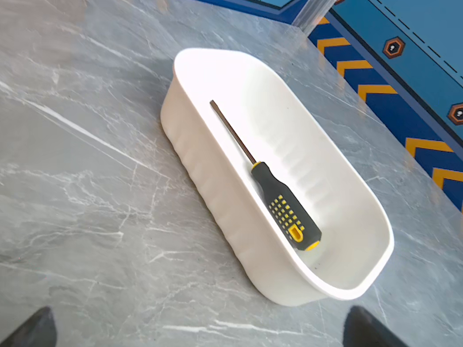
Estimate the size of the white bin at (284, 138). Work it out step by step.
Physical size: about 24.1 cm
Edges: (202, 48), (348, 299)
Size in the image = sqrt((348 - 202)^2 + (299 - 48)^2) = 290 px
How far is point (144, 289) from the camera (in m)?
0.205
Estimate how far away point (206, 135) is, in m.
0.248
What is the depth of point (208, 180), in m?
0.258
